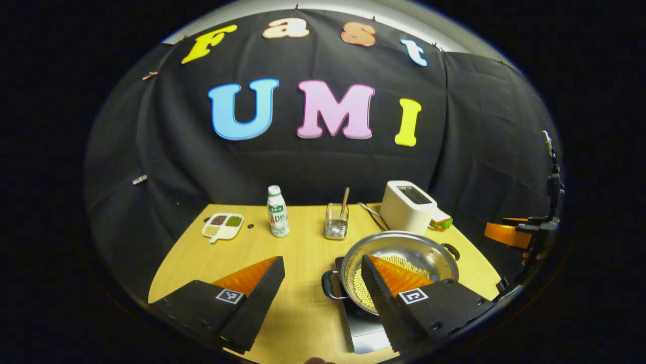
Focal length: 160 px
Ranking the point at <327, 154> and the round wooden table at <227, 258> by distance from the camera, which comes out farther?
point at <327, 154>
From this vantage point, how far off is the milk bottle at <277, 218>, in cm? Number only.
50.6
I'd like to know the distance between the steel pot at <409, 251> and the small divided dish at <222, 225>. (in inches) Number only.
26.1
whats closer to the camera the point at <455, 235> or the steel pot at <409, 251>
steel pot at <409, 251>
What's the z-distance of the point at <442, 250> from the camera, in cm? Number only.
30.1
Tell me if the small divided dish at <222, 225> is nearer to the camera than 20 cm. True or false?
false
